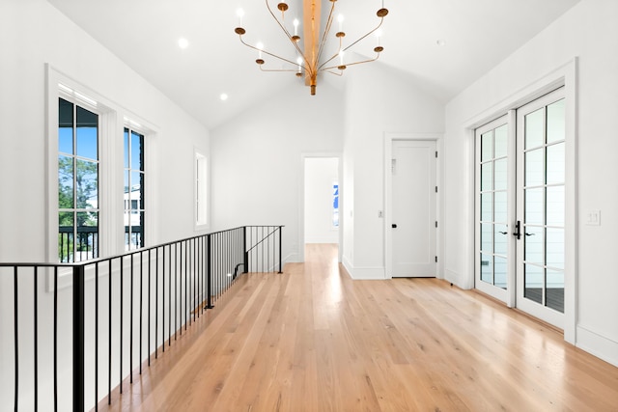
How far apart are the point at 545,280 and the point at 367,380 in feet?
7.50

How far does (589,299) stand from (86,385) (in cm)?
439

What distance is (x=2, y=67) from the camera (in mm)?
2084

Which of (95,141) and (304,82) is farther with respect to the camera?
(304,82)

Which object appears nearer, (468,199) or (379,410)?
(379,410)

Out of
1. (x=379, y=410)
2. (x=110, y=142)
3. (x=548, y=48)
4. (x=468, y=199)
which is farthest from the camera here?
(x=468, y=199)

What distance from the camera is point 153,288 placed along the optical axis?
4.25 meters

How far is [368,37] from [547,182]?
2.94 meters

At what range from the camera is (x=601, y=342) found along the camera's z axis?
2369 millimetres

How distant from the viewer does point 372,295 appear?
4.12m

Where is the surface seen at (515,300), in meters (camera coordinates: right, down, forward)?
(2.33, 1.07, 3.60)

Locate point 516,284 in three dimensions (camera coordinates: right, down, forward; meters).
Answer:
(2.33, 0.88, 3.60)

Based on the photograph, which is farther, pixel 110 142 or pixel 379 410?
pixel 110 142

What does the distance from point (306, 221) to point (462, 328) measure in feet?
26.6

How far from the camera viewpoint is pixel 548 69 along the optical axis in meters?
2.91

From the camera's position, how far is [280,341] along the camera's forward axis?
8.83 feet

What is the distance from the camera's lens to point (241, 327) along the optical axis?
299 cm

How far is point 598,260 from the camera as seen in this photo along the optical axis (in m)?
2.43

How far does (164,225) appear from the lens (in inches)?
181

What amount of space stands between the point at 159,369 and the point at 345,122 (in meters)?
5.09

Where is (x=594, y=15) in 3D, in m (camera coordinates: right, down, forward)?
(2.20, -1.46, 2.46)

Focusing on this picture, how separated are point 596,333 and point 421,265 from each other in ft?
9.05

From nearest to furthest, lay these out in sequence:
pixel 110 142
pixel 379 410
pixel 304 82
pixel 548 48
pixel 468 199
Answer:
1. pixel 379 410
2. pixel 548 48
3. pixel 110 142
4. pixel 468 199
5. pixel 304 82
